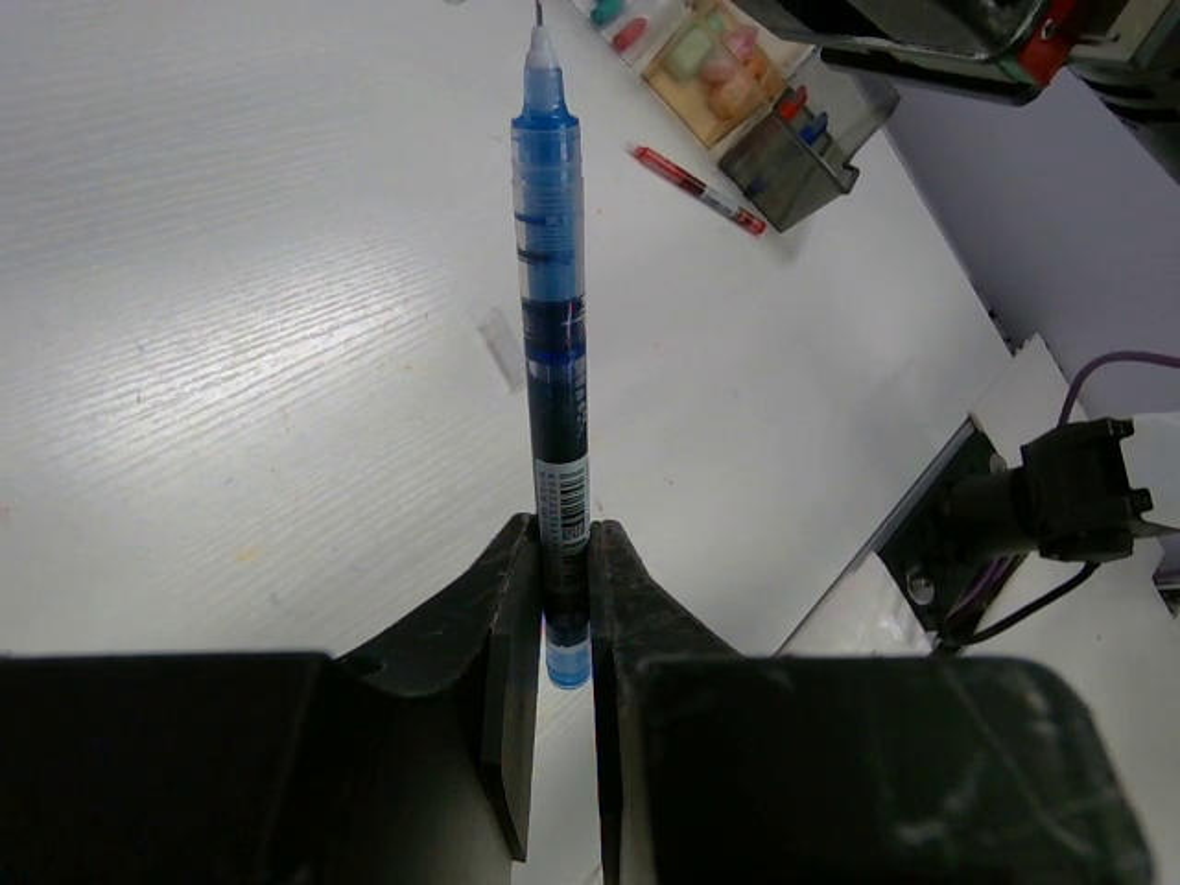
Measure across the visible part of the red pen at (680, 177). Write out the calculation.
Real size ≈ 11.7 cm
Edge pixels: (628, 144), (762, 229)
Apparent size = √((762 − 628)² + (229 − 144)²) = 159 px
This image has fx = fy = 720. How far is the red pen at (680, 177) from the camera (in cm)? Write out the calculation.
Distance from the camera = focal length × real size ÷ apparent size = 720 × 11.7 ÷ 159 = 53.0 cm
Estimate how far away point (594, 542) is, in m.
0.126
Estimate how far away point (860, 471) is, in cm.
52.0
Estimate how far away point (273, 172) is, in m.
0.342
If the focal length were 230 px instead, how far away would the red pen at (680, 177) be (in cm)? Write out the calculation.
Distance from the camera = focal length × real size ÷ apparent size = 230 × 11.7 ÷ 159 = 16.9 cm
